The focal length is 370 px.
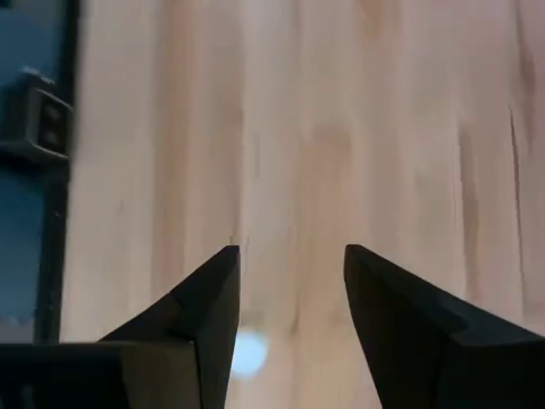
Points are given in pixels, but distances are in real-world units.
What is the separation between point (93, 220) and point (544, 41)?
15.94 inches

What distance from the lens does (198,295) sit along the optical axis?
0.072 m

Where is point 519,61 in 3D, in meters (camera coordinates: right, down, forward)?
(0.208, -0.120, 0.310)

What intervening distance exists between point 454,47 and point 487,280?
0.194 m

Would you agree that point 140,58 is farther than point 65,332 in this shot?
Yes

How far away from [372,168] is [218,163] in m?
0.125

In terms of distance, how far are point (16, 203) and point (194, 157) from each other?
14.8cm

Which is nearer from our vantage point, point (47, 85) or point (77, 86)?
point (47, 85)

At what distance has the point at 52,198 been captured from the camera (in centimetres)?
29.3

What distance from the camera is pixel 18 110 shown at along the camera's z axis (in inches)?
9.85

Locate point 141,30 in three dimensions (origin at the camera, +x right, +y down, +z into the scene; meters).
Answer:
(-0.113, -0.151, 0.313)

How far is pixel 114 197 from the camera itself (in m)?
0.297

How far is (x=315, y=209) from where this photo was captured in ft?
0.972

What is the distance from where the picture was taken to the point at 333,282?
0.953ft

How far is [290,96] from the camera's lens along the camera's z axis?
306mm

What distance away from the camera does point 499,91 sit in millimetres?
307

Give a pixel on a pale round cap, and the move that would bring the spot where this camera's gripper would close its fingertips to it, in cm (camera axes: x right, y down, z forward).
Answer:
(249, 352), offset (-2.7, 9.7, 17.5)
